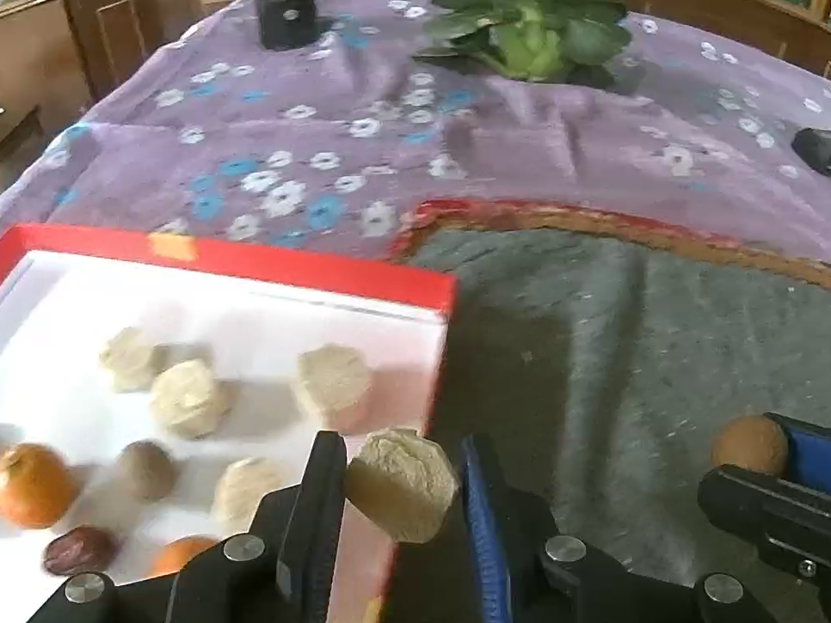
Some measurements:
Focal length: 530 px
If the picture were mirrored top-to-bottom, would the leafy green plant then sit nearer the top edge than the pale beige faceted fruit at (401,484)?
No

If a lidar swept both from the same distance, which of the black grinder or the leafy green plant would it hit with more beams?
The leafy green plant

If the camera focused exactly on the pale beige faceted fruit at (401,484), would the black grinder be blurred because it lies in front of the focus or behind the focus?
Behind the focus

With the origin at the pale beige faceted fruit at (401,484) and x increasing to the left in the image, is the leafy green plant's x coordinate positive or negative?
Negative

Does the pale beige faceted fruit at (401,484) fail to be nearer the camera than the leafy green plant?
No

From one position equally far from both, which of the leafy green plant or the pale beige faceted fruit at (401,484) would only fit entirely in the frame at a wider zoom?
The leafy green plant

